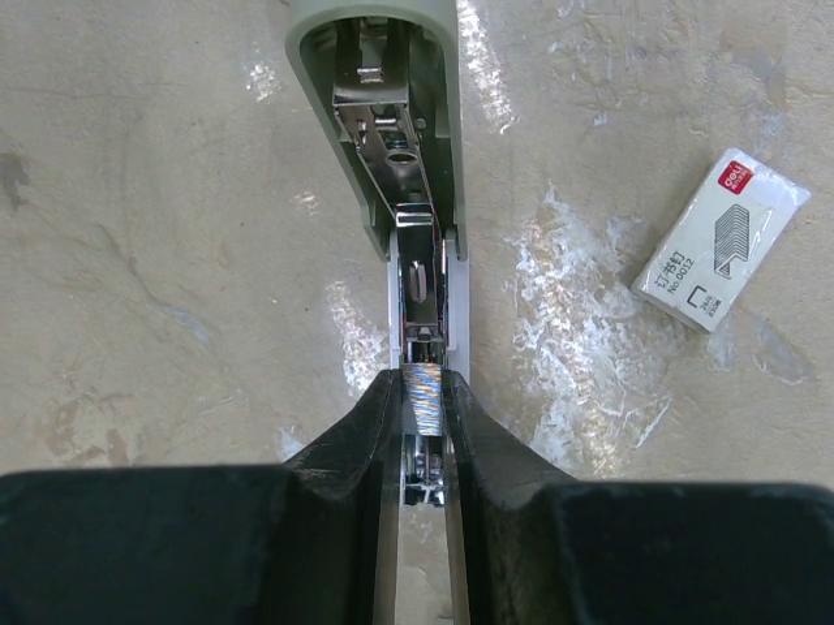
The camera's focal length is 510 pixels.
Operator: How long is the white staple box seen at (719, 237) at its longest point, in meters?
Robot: approximately 0.05 meters
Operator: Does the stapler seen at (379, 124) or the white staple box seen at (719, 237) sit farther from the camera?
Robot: the white staple box
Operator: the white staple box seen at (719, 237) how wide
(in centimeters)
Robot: approximately 3 centimeters
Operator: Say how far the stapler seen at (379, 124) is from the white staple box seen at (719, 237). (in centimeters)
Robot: approximately 13 centimeters
